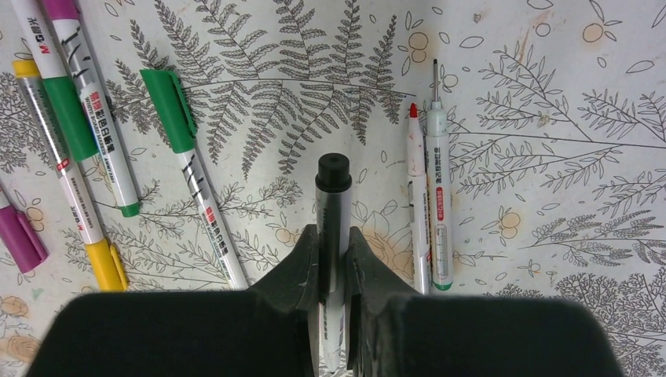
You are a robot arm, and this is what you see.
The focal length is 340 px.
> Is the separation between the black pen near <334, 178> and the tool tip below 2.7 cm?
No
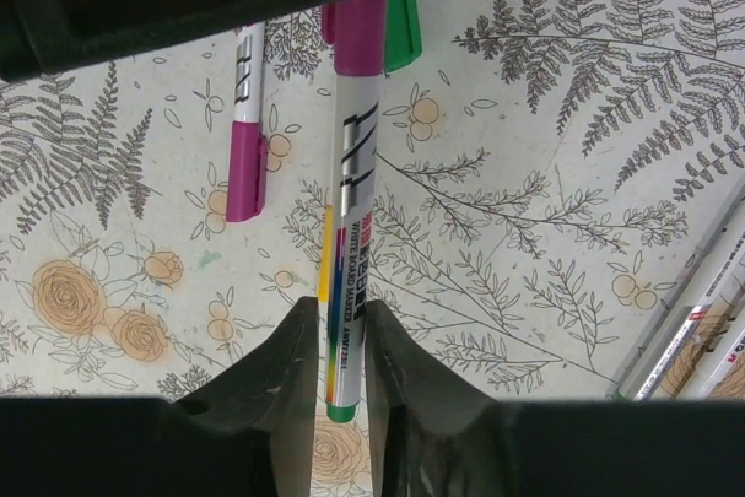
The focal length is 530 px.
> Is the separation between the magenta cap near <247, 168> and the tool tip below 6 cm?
No
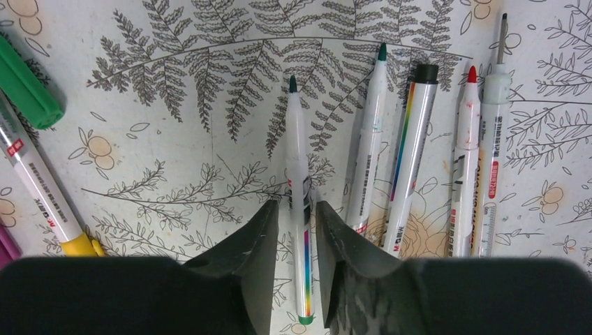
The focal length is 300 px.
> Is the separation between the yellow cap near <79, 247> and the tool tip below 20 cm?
Yes
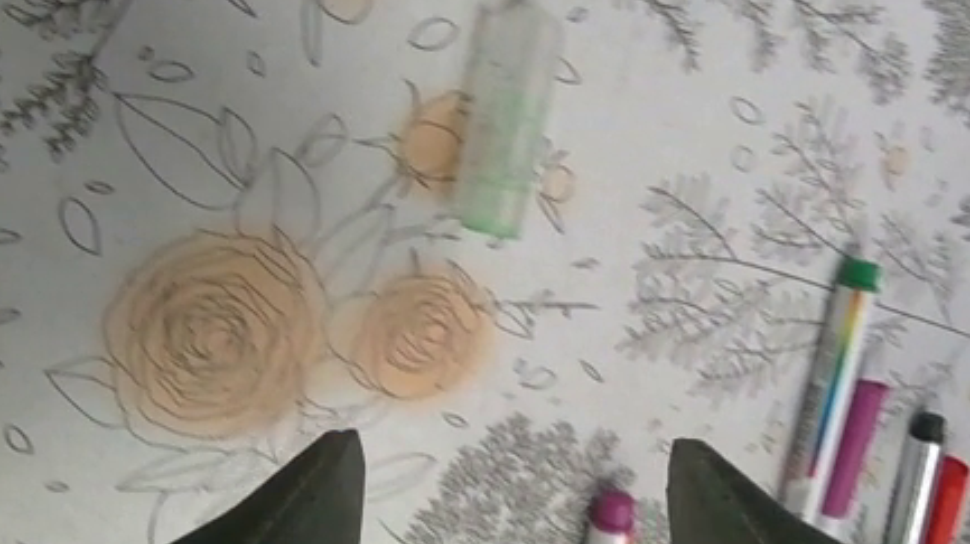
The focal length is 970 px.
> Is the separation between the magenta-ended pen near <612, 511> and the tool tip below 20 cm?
Yes
